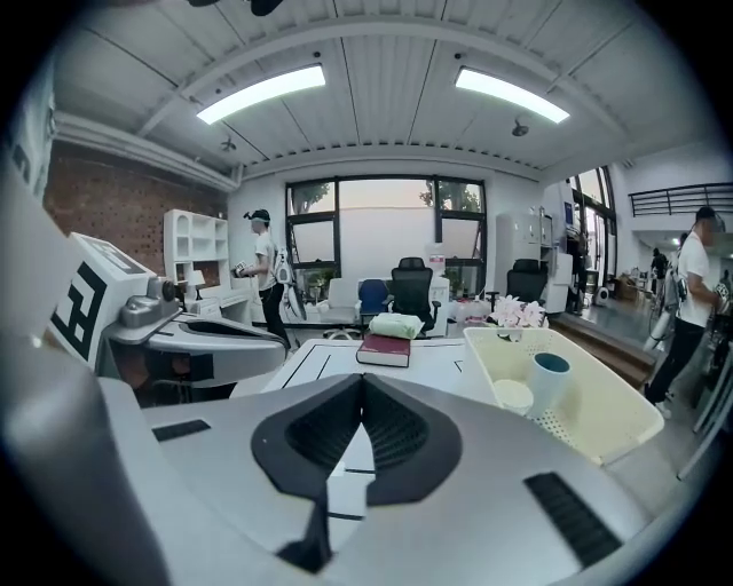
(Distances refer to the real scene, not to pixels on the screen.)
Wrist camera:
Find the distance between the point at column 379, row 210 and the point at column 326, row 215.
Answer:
around 0.89 m
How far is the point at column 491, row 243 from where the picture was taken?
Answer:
around 2.53 m
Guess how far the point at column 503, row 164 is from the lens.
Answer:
around 2.05 m
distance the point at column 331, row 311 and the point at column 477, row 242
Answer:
around 2.80 m
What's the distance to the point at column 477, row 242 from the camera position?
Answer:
around 2.78 m
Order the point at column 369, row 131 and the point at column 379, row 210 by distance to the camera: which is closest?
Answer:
the point at column 369, row 131
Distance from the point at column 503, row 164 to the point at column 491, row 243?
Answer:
around 1.39 m
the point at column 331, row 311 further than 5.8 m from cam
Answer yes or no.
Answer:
no
